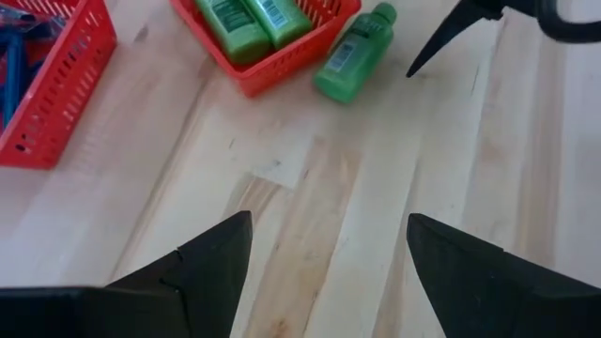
1. What distance is the red basket at (34, 139) from the camera at in inches? Leave out the unit.
7.7
2. What's the end-effector-frame vertical offset between the gripper's line and the green bottle at (345, 71) in inches? Leave out the unit. Use signs: + is down.
-1.9
3. Could you tell me how far to the left or right the green bottle at (345, 71) is from the fingers in inches? Leave out the unit. Positive means left.
-0.9
4. Gripper-to-red basket at (34, 139) alignment offset, please. Give it in inches. Leave out the unit. Positive means left and down.
[7.3, -0.3]
5. What distance along the pointing axis separates the jaws from the green bottle at (345, 71) in inches? Leave out the unit.
6.4
